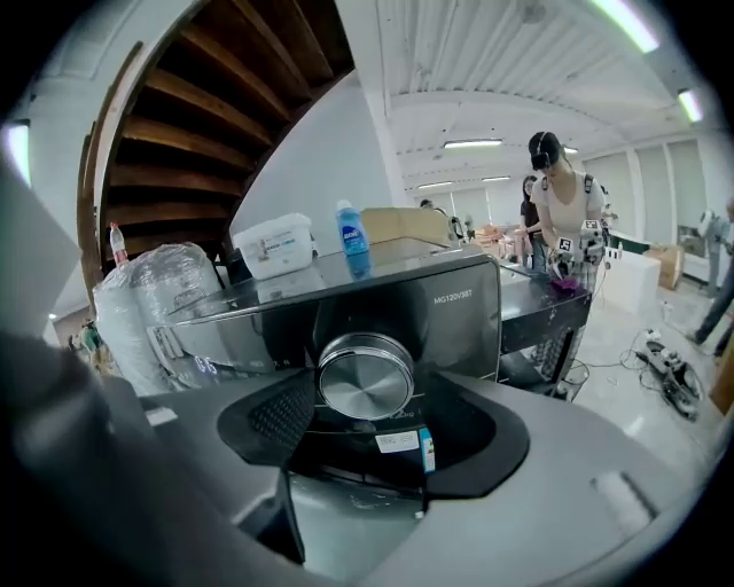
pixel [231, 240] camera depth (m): 1.59
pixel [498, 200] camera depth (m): 4.56
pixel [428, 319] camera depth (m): 0.10
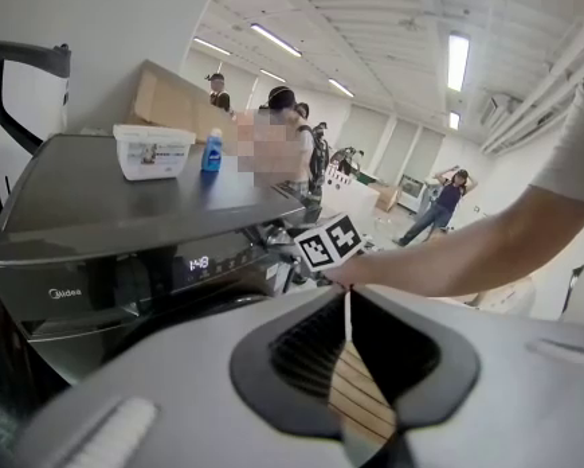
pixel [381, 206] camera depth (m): 4.35
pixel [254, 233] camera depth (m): 0.41
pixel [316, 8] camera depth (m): 1.69
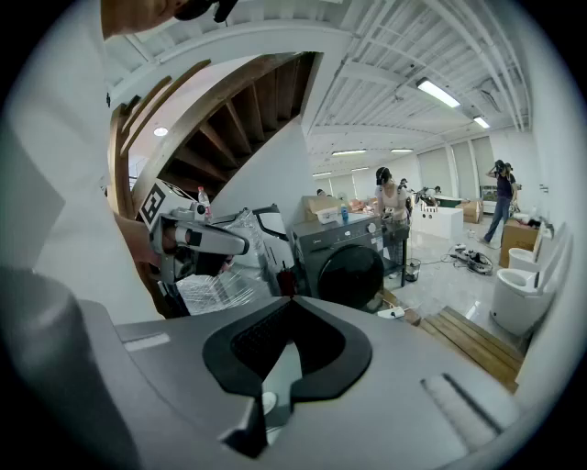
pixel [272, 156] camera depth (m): 2.03
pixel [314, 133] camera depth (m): 2.62
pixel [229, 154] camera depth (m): 1.53
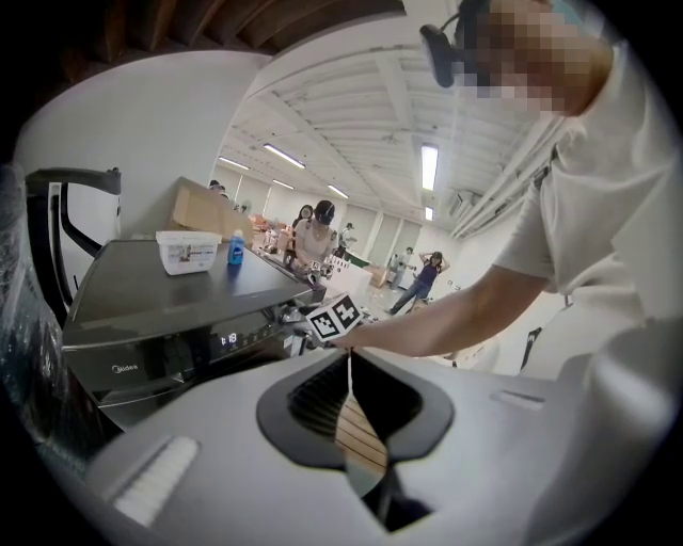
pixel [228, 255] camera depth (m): 0.46
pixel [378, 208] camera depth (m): 4.57
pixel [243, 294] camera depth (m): 0.35
